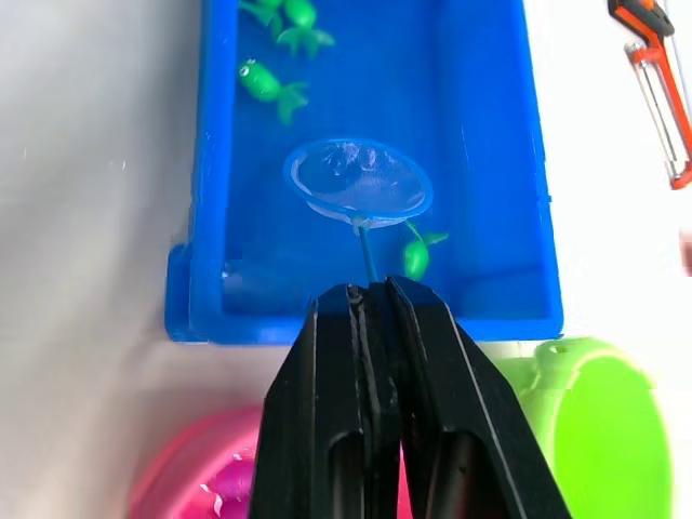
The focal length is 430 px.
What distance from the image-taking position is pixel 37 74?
7.56 inches

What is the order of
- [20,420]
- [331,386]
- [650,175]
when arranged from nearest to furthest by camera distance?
[331,386] < [20,420] < [650,175]

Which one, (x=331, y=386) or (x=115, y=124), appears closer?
(x=331, y=386)

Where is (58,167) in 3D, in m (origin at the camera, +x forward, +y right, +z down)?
(0.189, -0.129, -0.041)

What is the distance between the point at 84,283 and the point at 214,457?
96 millimetres

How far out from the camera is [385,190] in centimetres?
22.1

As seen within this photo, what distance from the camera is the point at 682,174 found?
0.505 metres

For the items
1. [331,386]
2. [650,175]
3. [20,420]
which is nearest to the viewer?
[331,386]

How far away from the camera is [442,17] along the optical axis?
0.288 meters

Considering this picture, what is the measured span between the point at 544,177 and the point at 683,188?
1.368 feet

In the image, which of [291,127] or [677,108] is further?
[677,108]

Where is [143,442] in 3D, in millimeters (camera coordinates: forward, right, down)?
(178, -86, 79)

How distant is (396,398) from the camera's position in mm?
62

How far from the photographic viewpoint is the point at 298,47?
0.238m

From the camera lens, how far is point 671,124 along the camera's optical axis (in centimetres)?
51.6

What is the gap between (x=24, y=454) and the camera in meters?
0.167

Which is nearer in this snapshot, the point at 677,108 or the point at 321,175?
the point at 321,175

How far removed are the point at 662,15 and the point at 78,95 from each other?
2.212ft

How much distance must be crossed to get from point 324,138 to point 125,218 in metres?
0.109

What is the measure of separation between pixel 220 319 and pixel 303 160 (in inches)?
3.99

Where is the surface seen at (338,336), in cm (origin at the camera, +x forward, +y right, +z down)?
(6.7, -0.1, 1.3)

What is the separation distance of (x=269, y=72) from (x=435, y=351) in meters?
0.206

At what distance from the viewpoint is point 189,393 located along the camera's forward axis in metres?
0.190
